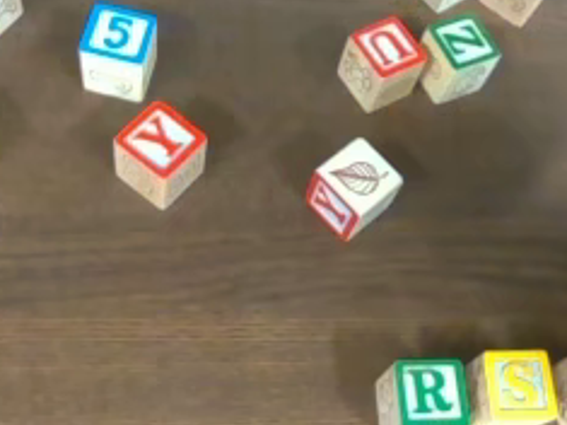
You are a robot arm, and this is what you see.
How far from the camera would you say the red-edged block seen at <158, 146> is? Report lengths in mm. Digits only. 345
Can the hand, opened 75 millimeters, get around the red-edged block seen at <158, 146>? yes
